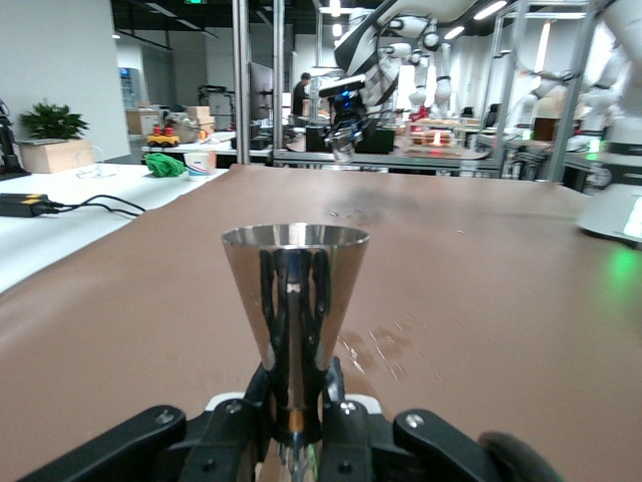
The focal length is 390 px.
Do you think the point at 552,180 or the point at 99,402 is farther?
the point at 552,180

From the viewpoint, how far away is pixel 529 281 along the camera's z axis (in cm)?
57.7

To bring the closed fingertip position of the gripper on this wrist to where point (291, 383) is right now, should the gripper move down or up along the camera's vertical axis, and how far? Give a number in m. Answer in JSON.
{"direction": "up", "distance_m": 0.019}

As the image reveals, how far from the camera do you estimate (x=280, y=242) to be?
13.8 centimetres

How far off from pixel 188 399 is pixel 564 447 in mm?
298

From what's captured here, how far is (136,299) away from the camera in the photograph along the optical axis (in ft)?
1.583

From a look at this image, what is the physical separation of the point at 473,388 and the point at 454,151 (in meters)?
2.135

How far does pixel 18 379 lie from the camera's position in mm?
339

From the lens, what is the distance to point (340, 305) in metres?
0.117

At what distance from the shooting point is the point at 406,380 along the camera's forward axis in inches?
14.12

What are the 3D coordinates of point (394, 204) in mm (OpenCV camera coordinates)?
(184, -107, 1017)

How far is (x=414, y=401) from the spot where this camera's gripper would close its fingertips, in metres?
0.202

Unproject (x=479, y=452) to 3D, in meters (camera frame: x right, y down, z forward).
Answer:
(0.040, 0.053, 0.098)

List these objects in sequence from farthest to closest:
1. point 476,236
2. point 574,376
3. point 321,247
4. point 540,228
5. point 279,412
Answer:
point 540,228 > point 476,236 > point 574,376 > point 279,412 > point 321,247

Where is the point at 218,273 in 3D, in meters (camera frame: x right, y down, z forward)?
(-0.154, 0.041, 0.564)

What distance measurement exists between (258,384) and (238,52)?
4.682 ft

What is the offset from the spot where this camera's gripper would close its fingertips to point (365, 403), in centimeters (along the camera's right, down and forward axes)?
(2.9, 0.7, 0.7)

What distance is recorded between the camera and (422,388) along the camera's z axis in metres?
0.349

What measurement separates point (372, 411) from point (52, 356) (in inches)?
13.84

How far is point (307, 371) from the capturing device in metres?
0.121

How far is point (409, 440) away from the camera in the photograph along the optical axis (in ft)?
0.341

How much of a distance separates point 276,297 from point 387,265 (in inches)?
20.52

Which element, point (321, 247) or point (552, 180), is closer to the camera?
point (321, 247)

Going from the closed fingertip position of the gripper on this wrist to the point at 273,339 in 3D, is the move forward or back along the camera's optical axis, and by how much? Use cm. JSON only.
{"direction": "back", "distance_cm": 4.8}

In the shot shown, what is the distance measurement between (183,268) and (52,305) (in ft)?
0.555

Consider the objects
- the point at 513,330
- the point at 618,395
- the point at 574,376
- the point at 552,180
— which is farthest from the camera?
the point at 552,180

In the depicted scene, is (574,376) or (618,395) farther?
(574,376)
